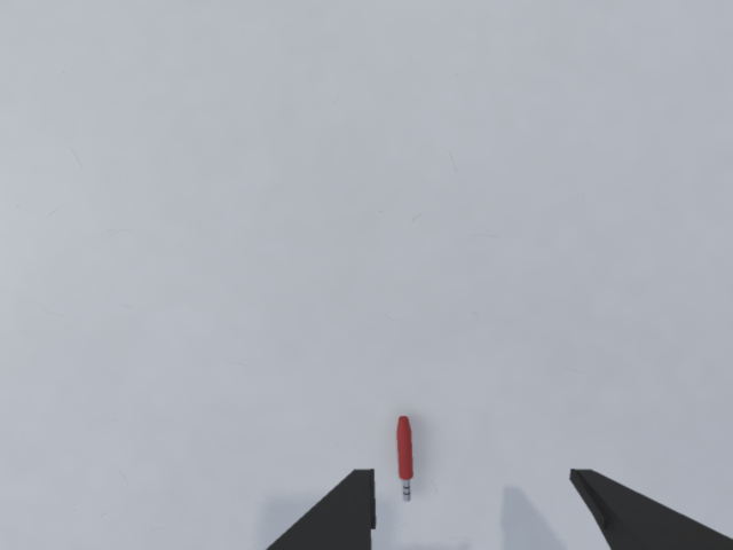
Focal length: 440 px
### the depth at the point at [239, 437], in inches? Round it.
That's 8 inches.

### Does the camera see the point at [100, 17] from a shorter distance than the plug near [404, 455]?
yes

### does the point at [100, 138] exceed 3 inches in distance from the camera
yes

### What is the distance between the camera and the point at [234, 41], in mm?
171 millimetres.

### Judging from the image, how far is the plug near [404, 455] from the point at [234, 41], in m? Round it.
About 0.19 metres apart.

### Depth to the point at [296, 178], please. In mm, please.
I'd say 183 millimetres.

